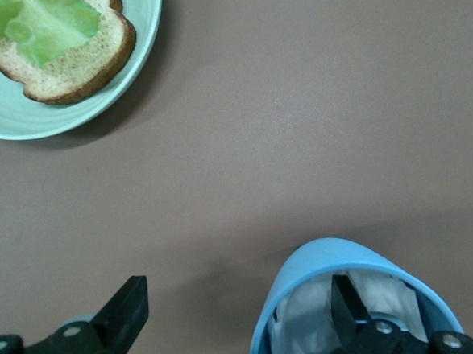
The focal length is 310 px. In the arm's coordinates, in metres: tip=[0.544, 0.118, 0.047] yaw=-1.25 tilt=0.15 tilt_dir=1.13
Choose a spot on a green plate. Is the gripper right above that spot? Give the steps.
Green plate: pixel (26, 118)
Going straight down, the gripper lands at: (254, 253)
Offset right in the image ≈ -0.167 m
Offset up in the image ≈ 0.100 m
Image right, in the arm's axes = (cos(yaw), sin(yaw)) = (cos(-1.25), sin(-1.25)) = (0.315, -0.949)
Image up, in the arm's axes = (-sin(yaw), cos(yaw)) = (0.949, 0.315)
Move = offset right × image right + offset up × image up = -0.167 × (0.315, -0.949) + 0.100 × (0.949, 0.315) = (0.042, 0.190) m
Target = tip + move = (0.544, 0.118) + (0.042, 0.190) = (0.586, 0.308) m
Distance to move = √(0.042² + 0.190²) = 0.195 m
Lined up (within 0.02 m)? 0.195 ≥ 0.02, so no
